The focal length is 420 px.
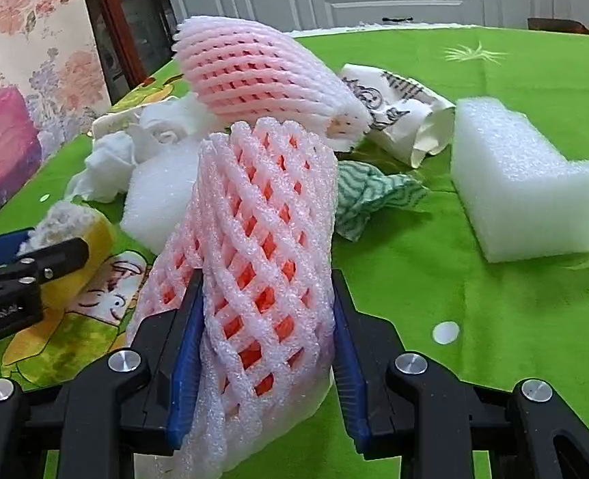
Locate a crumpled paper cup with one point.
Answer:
(399, 112)

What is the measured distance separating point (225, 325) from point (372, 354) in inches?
1.47

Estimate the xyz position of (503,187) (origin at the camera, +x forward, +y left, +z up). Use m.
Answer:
(0.166, -0.091, 0.020)

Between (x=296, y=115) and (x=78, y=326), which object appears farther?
(x=78, y=326)

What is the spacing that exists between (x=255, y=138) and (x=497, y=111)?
14.4 centimetres

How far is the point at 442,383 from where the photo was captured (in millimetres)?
76

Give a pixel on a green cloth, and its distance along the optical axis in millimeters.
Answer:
[363, 193], 221 millimeters

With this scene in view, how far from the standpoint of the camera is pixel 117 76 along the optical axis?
1.90 metres

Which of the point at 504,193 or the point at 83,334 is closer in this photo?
the point at 504,193

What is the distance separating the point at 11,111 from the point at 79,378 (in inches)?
15.61

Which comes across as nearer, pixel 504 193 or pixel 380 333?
pixel 380 333

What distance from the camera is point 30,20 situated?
1.877ft

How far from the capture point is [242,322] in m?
0.10

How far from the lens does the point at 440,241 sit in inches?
8.57

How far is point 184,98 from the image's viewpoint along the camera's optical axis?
28.8 cm

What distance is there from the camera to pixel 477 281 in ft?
0.63

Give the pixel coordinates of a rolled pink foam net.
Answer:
(262, 234)

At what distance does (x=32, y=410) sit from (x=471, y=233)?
0.21m

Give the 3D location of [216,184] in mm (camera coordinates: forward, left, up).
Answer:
(123, 23, 16)

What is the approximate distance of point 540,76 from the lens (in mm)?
318
